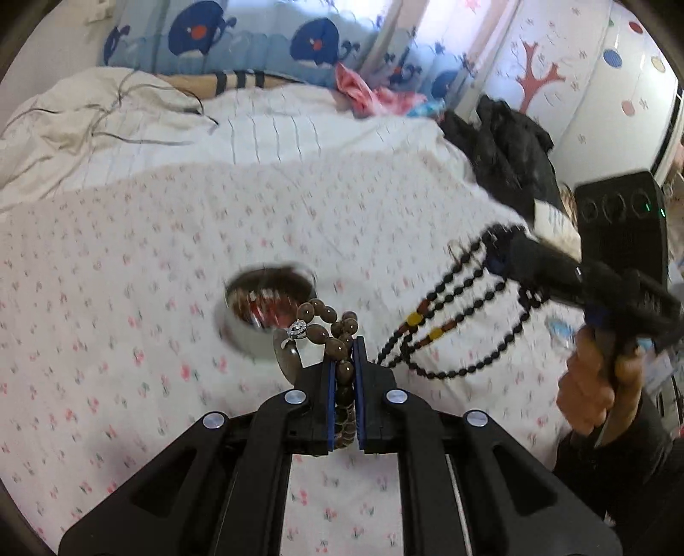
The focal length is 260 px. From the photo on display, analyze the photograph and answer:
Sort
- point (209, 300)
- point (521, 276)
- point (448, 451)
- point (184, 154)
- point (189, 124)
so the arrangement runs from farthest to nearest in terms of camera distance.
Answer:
point (189, 124), point (184, 154), point (209, 300), point (521, 276), point (448, 451)

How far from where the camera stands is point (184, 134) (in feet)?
1.605

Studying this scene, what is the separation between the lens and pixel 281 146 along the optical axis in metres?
0.558

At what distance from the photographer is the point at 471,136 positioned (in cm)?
86.8

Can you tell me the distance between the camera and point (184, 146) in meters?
0.447

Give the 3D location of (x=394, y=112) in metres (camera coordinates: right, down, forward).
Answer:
(0.216, -0.662, 0.879)

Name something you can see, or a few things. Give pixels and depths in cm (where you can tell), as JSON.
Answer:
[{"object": "metal tin", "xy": [239, 338], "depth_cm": 24.0}, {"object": "brown bead bracelet", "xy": [337, 338]}]

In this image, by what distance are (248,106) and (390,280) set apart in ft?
2.217

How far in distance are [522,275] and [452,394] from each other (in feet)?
0.792

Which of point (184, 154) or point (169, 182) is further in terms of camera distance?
point (184, 154)

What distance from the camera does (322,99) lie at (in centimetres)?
80.2

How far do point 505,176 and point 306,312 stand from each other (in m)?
0.900

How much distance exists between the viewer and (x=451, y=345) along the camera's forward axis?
323 millimetres

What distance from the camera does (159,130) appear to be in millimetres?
456

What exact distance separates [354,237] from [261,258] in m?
0.157

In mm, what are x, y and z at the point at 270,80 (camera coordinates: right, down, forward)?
(-259, -736, 748)

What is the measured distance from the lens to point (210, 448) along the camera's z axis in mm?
53

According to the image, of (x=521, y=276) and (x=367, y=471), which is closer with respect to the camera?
(x=521, y=276)
